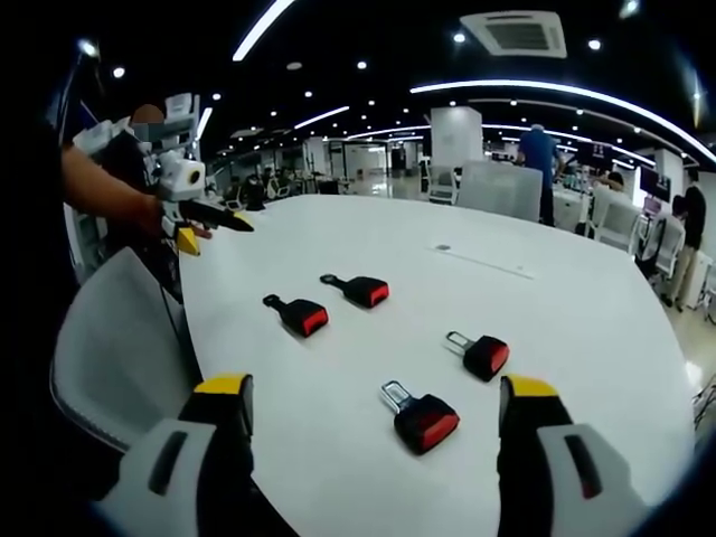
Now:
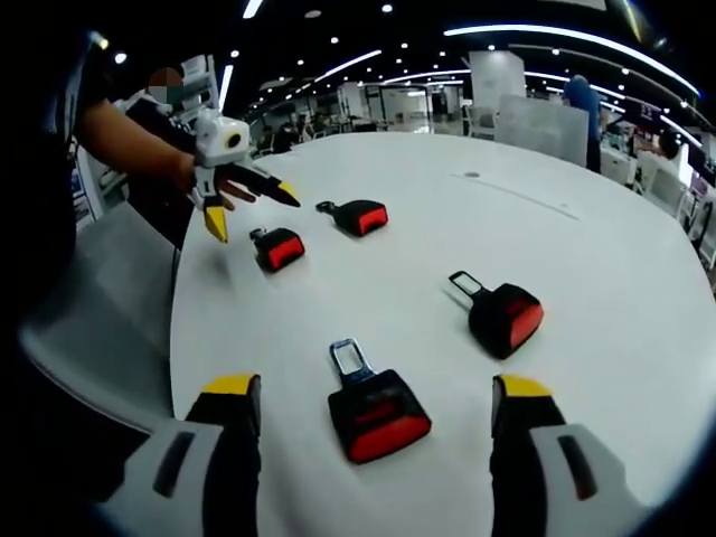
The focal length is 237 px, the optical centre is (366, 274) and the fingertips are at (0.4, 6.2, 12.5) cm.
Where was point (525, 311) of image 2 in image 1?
[498, 350]
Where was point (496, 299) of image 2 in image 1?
[479, 346]
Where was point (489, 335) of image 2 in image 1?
[477, 368]
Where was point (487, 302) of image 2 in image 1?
[473, 349]
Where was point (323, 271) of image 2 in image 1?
[349, 336]
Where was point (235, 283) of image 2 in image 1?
[269, 345]
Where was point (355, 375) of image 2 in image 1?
[405, 401]
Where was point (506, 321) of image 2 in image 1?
[487, 358]
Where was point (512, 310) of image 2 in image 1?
[490, 351]
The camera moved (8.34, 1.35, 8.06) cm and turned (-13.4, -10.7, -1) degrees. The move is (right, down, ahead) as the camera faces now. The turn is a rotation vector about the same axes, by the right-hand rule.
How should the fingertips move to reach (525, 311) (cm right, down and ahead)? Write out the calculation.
Match in image 1: (498, 350)
Lens distortion: too large to triangulate
Depth: about 13.6 cm
Right of the camera: about 11.0 cm
Down from the camera: about 2.6 cm
Offset = (right, down, depth) - fingertips = (11.0, 2.6, 13.6) - (0.4, 6.2, 12.5) = (10.6, -3.6, 1.1) cm
Would closing now pinch that exact spot? no
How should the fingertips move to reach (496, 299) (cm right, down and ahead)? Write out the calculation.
Match in image 1: (479, 346)
Lens distortion: too large to triangulate
Depth: about 15.3 cm
Right of the camera: about 9.4 cm
Down from the camera: about 1.8 cm
Offset = (right, down, depth) - fingertips = (9.4, 1.8, 15.3) - (0.4, 6.2, 12.5) = (9.0, -4.4, 2.8) cm
Would closing now pinch that exact spot? no
